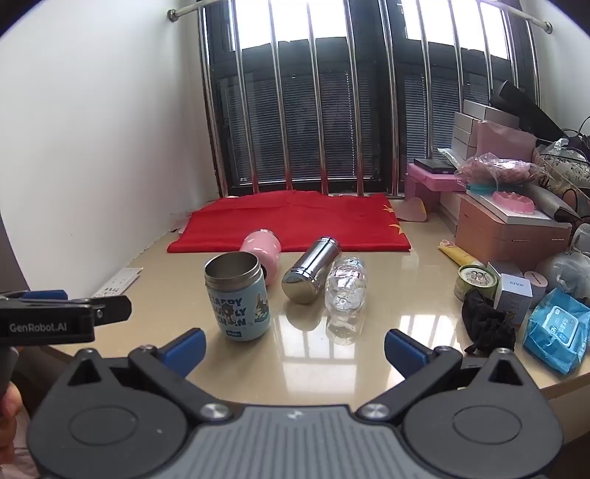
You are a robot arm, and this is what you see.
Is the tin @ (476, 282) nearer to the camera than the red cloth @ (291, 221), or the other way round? the tin
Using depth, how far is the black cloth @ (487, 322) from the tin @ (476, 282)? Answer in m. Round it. 0.12 meters
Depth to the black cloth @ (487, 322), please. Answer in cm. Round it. 31 centimeters
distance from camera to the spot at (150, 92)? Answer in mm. 696 millimeters
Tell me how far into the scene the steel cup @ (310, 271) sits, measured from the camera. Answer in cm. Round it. 46 centimeters
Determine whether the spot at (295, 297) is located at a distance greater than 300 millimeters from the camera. yes
